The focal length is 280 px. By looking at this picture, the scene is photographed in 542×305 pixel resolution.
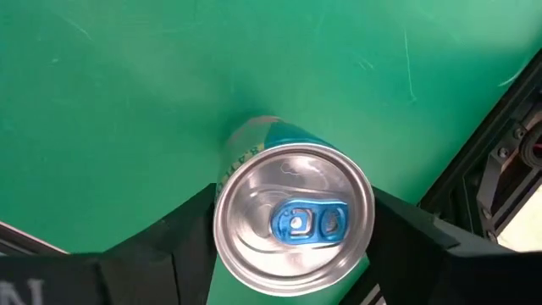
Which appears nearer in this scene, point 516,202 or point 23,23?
point 23,23

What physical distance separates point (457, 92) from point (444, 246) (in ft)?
0.716

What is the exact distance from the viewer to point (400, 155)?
0.776 ft

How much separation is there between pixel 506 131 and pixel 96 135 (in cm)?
32.0

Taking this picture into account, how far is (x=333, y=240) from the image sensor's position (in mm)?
91

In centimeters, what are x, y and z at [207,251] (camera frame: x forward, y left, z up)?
(8.3, 1.9, -3.1)

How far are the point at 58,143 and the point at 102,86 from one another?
0.054m

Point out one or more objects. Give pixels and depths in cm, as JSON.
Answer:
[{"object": "blue-tabbed can", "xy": [292, 222], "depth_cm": 8.7}]

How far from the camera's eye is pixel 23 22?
17.9cm

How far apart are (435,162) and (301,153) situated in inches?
8.23

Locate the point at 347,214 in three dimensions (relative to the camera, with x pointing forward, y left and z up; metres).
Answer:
(0.090, -0.026, -0.021)

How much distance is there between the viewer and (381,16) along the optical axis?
20.8 centimetres

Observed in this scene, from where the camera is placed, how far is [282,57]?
0.206 metres

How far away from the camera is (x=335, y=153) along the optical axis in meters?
0.086

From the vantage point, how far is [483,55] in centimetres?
22.5

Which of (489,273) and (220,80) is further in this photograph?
(220,80)

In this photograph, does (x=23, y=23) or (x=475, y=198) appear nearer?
(x=23, y=23)

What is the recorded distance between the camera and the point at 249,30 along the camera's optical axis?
7.84 inches
